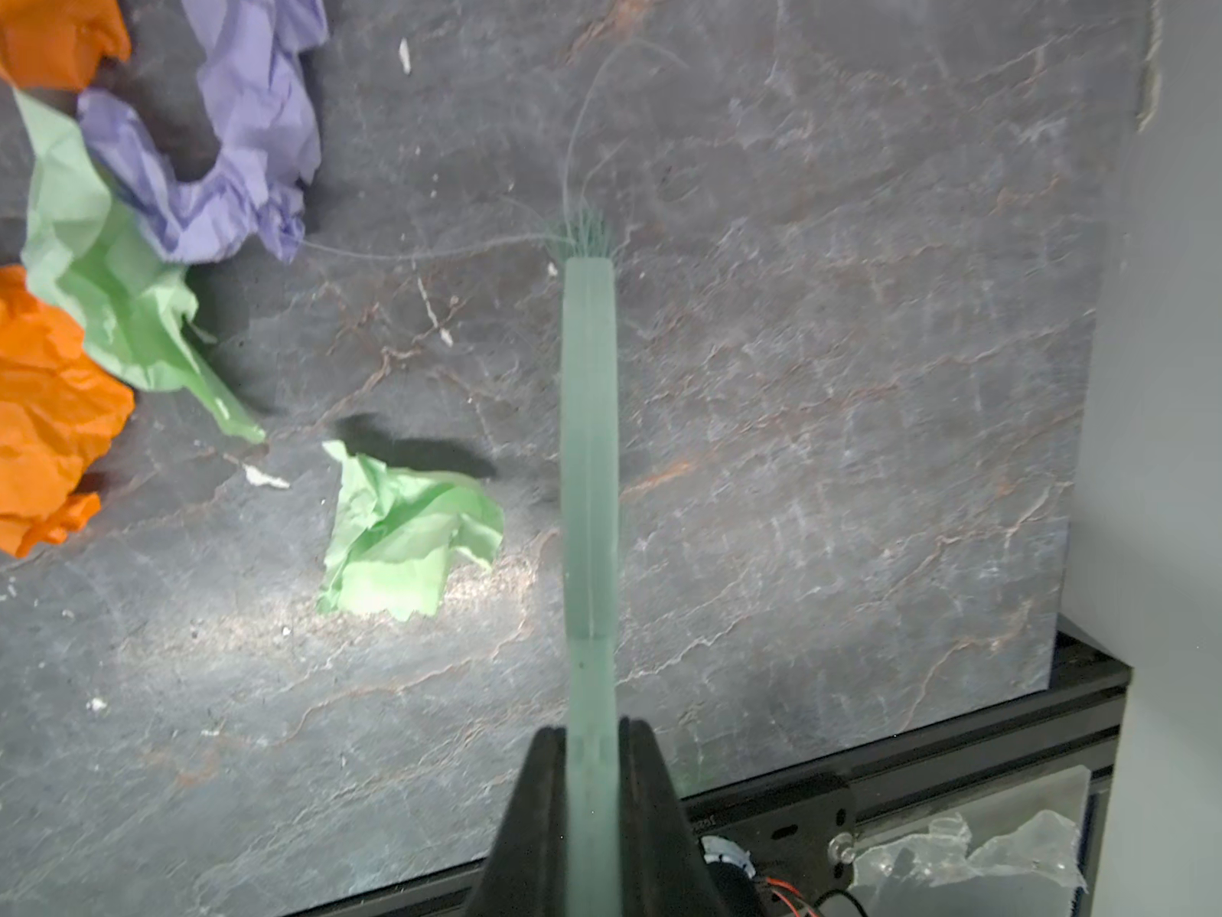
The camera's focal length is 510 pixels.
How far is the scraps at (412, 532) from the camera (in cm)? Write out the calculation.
Real size ≈ 6.6 cm
Edge pixels: (332, 529), (503, 537)
Size in pixels = √((503 − 332)² + (537 − 529)²) = 171 px
Distance from the camera = focal length × real size / size in pixels = 510 × 6.6 / 171 = 19.7 cm
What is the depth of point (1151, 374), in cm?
30.0
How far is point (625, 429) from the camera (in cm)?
22.2
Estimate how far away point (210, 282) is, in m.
0.18
